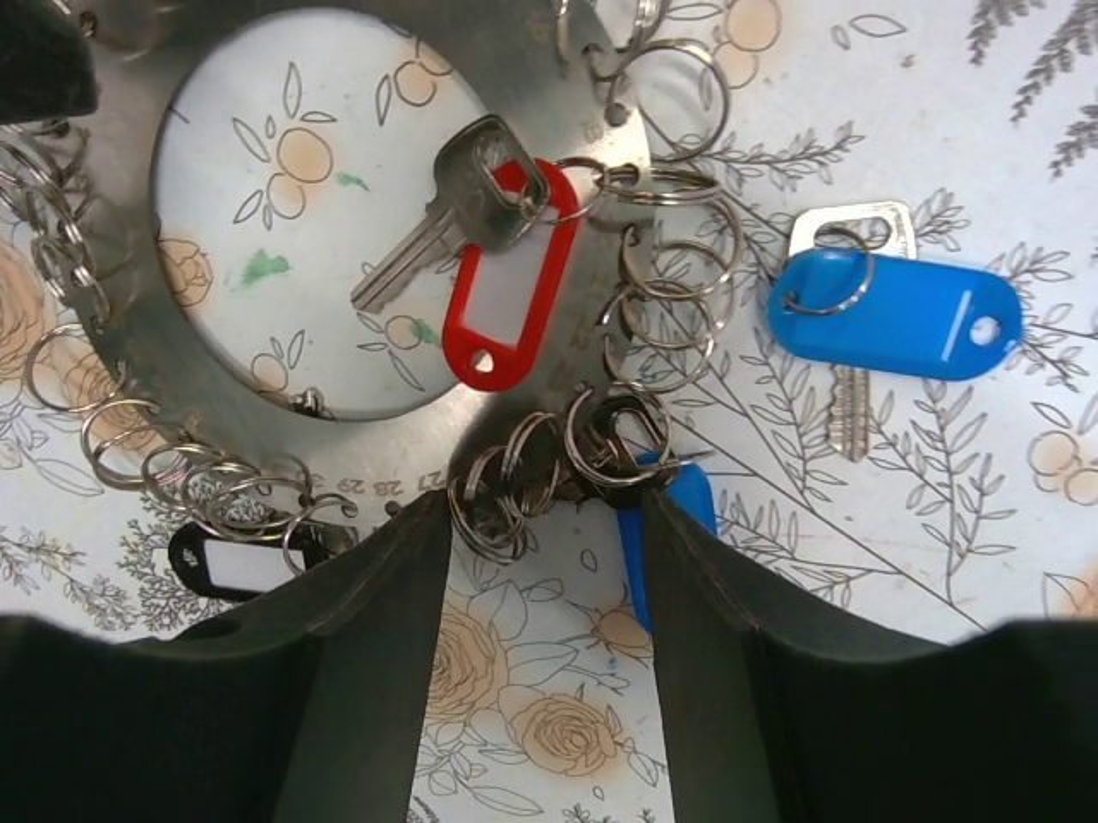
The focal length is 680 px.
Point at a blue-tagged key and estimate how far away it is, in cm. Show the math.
Position in the image: (848, 307)
Endpoints: (772, 294), (1021, 336)
Size in the image = sqrt((1021 - 772)^2 + (336 - 294)^2) = 253 px
Real size: about 4.9 cm
Distance = focal length * real size / size in the image = 680 * 4.9 / 253 = 13.2 cm
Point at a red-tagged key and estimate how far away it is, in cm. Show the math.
Position in the image: (505, 292)
Endpoints: (462, 259), (558, 290)
Size in the image = sqrt((558 - 462)^2 + (290 - 259)^2) = 101 px
Real size: about 2.2 cm
Distance = focal length * real size / size in the image = 680 * 2.2 / 101 = 14.8 cm
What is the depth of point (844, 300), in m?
0.126
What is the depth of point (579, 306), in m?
0.141
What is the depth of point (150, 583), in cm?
18.8
